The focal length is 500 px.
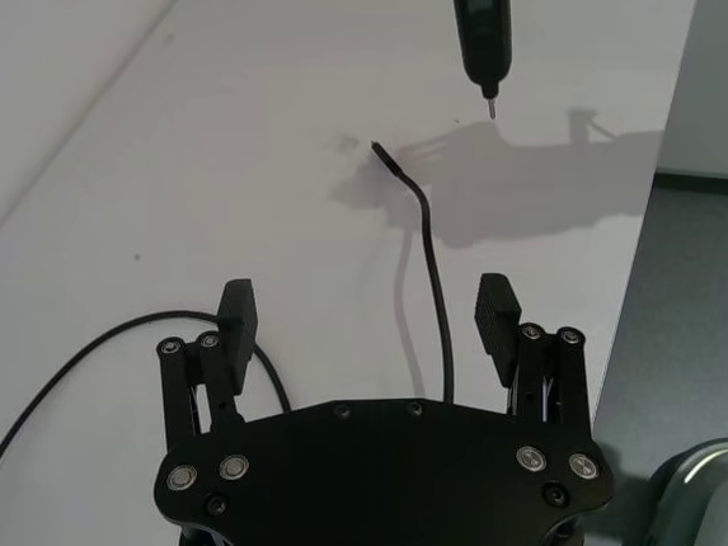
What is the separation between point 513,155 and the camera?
333mm

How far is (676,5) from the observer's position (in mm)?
356

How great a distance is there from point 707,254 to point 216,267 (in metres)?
1.09

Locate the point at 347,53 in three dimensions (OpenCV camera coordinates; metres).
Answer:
(-0.014, -0.191, 0.433)

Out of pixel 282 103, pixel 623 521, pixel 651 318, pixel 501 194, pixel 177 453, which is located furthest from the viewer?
pixel 651 318

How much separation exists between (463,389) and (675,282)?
990 mm

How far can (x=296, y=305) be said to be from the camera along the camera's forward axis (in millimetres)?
323

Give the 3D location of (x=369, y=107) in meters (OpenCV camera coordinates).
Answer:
(0.004, -0.130, 0.392)

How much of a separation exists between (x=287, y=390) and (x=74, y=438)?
152 mm

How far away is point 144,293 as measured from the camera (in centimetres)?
36.5

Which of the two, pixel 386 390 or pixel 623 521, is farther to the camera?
pixel 623 521

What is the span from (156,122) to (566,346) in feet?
1.44

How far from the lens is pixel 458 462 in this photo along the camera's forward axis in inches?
4.00

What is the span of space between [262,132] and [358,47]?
115 millimetres

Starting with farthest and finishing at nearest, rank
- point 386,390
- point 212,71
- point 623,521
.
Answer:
point 623,521
point 212,71
point 386,390

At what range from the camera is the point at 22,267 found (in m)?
0.42

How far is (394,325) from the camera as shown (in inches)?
11.74

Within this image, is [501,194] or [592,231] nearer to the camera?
[592,231]

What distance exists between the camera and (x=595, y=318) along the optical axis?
0.27m

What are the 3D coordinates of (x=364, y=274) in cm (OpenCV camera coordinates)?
(0.0, 0.1, 32.1)

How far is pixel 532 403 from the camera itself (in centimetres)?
13.0

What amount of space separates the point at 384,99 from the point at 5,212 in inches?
14.70

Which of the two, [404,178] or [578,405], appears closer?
[578,405]
